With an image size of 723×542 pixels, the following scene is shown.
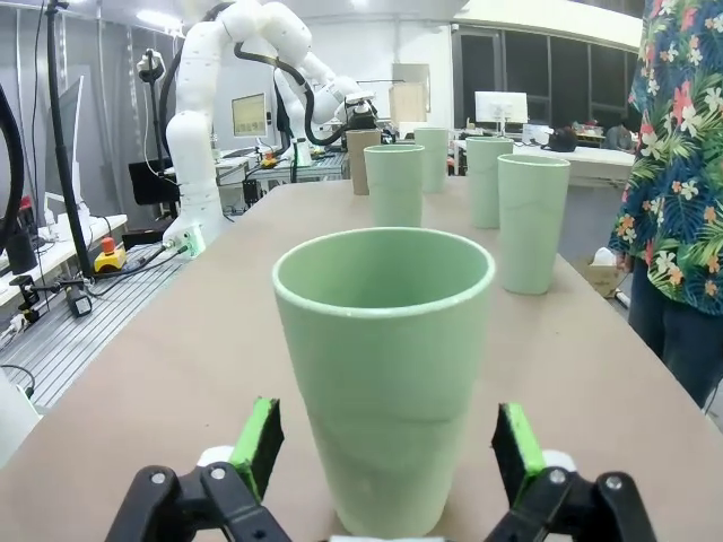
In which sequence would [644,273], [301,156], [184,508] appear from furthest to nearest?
1. [301,156]
2. [644,273]
3. [184,508]

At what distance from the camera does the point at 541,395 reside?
31.0 centimetres

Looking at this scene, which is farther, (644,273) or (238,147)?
(238,147)

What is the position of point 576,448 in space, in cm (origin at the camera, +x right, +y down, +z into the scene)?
(15.7, 11.9, 25.1)

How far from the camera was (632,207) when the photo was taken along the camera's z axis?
25.18 inches

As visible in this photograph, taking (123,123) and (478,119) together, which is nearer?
(123,123)

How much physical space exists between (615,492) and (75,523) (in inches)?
12.42

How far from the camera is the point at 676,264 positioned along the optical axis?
535 millimetres

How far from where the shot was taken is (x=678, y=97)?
476 millimetres

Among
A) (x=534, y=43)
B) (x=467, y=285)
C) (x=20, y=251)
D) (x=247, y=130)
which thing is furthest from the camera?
(x=534, y=43)

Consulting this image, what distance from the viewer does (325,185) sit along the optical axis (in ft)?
3.77

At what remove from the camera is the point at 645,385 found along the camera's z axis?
29.8 cm

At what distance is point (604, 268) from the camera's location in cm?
208.1

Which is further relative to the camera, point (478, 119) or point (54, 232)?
point (478, 119)

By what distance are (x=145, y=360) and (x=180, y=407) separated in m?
0.10

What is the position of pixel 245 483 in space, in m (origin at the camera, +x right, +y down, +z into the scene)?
(-0.030, 0.050, 0.092)

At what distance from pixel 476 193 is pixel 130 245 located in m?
2.45

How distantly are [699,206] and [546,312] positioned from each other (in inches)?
14.73

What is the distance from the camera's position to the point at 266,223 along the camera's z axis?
832mm

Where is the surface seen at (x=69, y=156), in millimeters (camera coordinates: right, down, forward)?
(-814, -361, 877)

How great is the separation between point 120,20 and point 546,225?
18.034 feet

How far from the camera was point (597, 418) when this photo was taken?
0.903 feet

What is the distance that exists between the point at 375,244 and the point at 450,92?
5699mm
